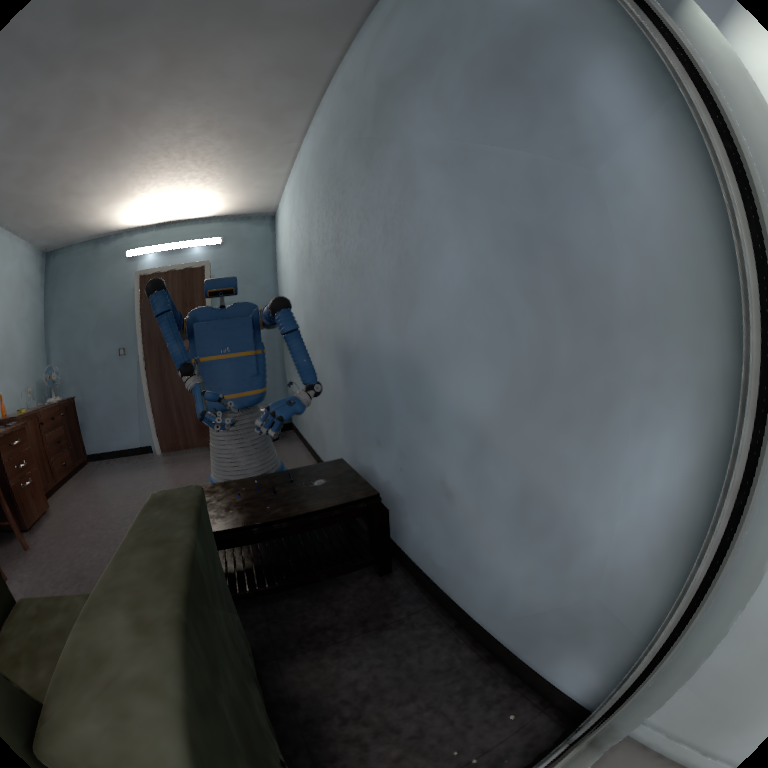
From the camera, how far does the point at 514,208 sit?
0.511 meters

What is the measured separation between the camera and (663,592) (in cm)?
29.0

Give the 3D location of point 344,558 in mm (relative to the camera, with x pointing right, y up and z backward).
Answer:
(-167, -739, -1185)

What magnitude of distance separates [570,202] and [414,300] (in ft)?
1.788

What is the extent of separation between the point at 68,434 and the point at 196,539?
133.60 inches

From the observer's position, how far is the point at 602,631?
0.387 metres

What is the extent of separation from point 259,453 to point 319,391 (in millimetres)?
638

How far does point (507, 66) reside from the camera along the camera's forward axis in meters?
0.384

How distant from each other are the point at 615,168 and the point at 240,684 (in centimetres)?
111.1

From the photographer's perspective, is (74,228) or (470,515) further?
(74,228)

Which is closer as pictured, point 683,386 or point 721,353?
point 721,353

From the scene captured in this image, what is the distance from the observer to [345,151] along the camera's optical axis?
3.879ft

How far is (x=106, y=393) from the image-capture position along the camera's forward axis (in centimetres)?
257.6

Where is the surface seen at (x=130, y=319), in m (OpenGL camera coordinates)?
(-2.812, 0.716, -2.643)

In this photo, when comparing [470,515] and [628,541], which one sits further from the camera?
[470,515]

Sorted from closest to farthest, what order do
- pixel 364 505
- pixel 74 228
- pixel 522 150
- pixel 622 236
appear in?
pixel 622 236, pixel 522 150, pixel 364 505, pixel 74 228

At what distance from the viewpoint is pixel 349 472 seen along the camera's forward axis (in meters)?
1.340

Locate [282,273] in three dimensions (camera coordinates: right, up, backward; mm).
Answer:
(-1053, 1146, -3010)

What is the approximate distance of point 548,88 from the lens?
33.8 cm

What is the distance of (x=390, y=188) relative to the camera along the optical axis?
903 mm

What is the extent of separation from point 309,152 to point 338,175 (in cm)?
77.4

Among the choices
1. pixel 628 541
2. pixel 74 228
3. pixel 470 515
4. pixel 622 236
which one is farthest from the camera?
pixel 74 228

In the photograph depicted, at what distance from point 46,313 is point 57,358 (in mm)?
577
